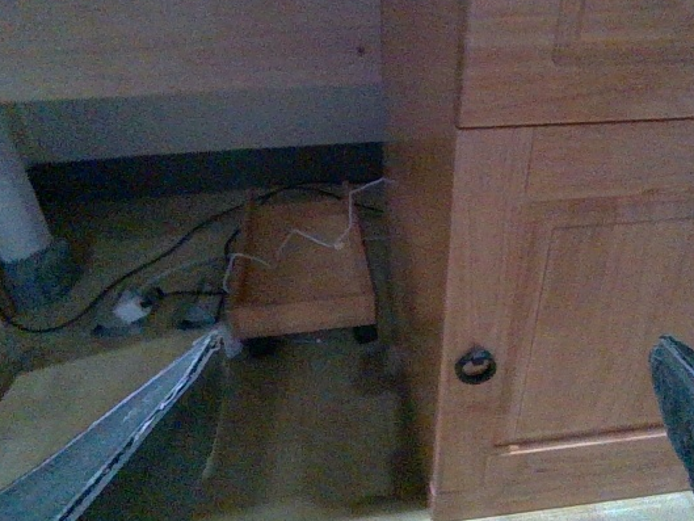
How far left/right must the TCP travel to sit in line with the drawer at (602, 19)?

0.134 m to the right

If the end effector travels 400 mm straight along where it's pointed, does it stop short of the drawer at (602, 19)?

no

